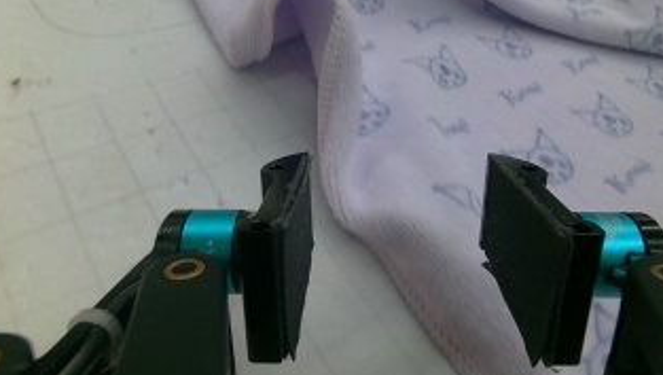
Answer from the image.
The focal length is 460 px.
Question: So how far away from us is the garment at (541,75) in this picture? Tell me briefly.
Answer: 222 millimeters.

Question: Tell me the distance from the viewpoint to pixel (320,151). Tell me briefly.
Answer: Around 151 millimeters.

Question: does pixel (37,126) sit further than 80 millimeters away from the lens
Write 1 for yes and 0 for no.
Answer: 1

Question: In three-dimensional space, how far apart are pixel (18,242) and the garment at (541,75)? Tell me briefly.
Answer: 223 millimeters

